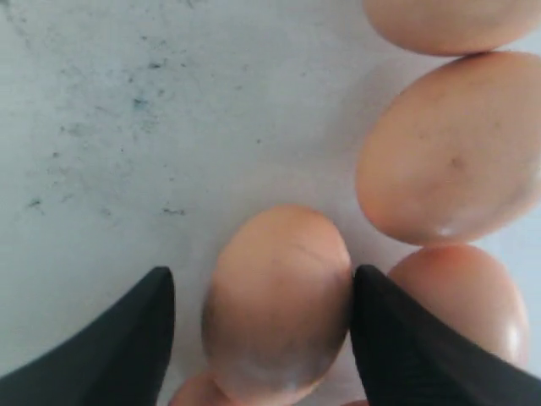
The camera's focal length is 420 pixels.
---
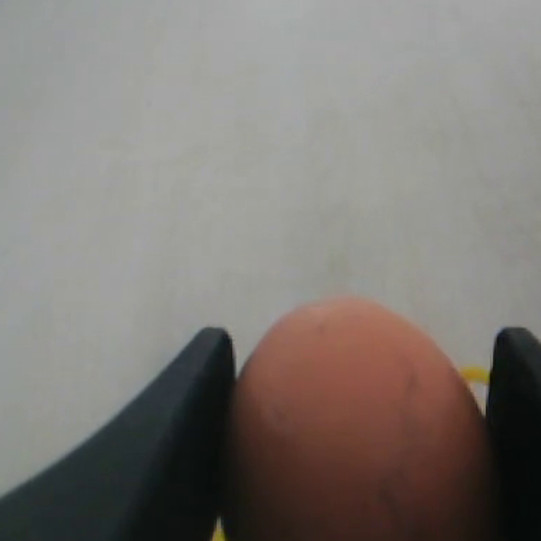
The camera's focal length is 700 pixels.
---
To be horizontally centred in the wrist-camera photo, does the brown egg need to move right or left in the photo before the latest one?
left
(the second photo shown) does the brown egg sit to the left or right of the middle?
right
